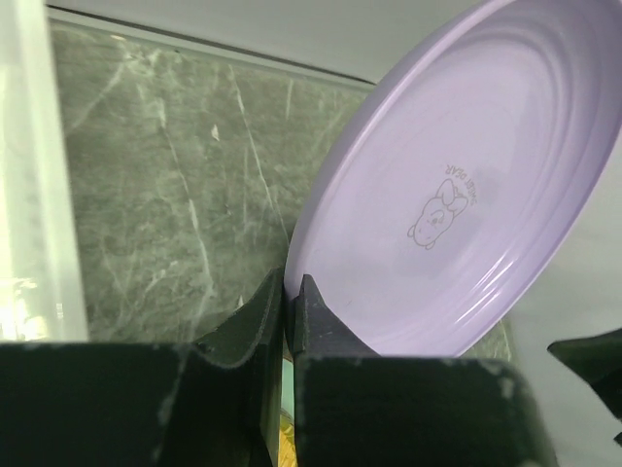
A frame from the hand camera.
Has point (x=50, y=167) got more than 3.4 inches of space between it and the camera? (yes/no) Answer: yes
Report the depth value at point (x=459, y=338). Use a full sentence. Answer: Point (x=459, y=338) lies at roughly 9.1 inches from the camera.
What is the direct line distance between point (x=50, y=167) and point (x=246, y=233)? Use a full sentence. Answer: The actual distance between point (x=50, y=167) and point (x=246, y=233) is close to 10.3 inches.
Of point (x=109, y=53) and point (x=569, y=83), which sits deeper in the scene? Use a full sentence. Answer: Of point (x=109, y=53) and point (x=569, y=83), the one sitting further away is point (x=109, y=53).
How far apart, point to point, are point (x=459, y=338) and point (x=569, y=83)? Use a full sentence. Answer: Between point (x=459, y=338) and point (x=569, y=83), the distance is 5.8 inches.
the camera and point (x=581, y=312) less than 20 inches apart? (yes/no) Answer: no
